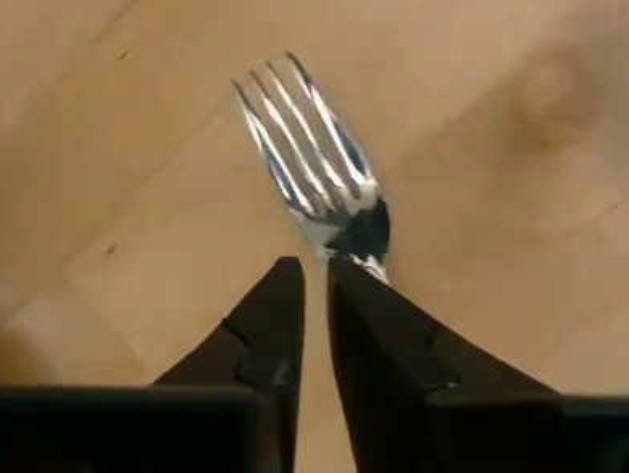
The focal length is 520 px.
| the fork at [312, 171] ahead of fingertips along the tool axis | 8.2 centimeters |
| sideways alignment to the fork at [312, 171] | 1.2 centimeters to the right |
